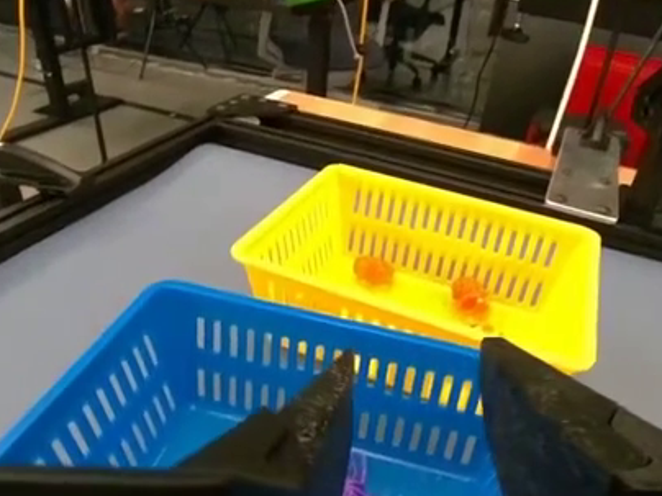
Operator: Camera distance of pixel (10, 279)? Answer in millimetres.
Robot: 292 mm
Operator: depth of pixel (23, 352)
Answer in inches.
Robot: 9.7 in
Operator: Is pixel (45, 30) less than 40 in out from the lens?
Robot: Nope
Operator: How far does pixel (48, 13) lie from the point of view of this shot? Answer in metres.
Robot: 2.174 m
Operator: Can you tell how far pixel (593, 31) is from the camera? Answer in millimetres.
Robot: 681 mm
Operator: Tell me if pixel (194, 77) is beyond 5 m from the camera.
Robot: Nope
